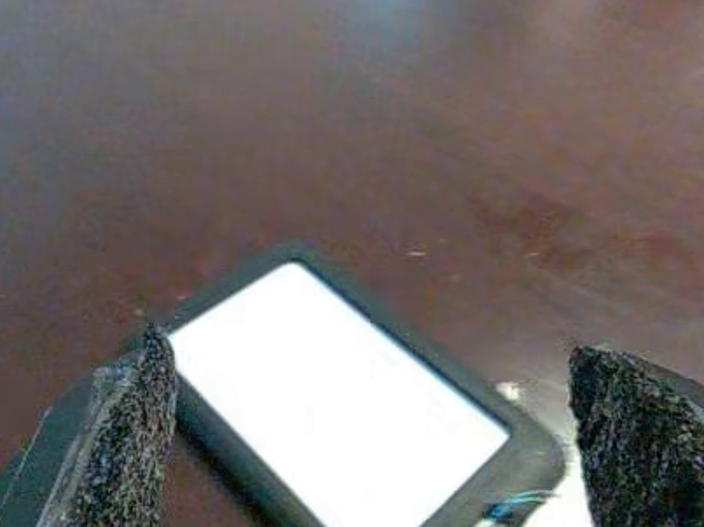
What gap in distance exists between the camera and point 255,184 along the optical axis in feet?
0.757

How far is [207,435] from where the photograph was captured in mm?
156

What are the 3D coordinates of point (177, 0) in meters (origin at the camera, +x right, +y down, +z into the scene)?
(-0.078, -0.118, 0.320)

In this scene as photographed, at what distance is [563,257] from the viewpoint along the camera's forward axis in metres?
0.220

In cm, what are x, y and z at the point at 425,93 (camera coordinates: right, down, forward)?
(2.8, -6.5, 27.8)

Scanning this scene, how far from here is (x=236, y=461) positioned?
0.495ft

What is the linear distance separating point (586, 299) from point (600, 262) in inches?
0.68

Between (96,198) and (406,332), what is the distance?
10.8cm

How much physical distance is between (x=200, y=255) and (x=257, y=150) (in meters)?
0.054

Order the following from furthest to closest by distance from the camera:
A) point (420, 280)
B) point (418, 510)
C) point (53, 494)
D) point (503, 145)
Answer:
point (503, 145), point (420, 280), point (418, 510), point (53, 494)

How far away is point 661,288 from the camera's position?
21.3cm

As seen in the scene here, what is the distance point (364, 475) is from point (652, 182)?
0.159 meters

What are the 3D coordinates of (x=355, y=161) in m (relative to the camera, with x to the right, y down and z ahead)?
(0.001, -0.034, 0.244)

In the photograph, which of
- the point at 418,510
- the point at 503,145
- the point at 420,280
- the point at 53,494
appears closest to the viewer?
the point at 53,494

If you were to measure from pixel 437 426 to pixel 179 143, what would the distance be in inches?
5.43

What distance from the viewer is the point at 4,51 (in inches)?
11.00

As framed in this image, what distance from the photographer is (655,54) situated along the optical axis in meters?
0.316

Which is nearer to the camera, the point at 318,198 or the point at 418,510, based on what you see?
the point at 418,510

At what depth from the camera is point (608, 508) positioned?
0.321 ft

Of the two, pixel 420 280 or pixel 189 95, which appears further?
pixel 189 95

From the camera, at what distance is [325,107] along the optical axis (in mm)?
266

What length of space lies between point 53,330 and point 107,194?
0.056 metres

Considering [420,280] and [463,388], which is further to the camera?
[420,280]
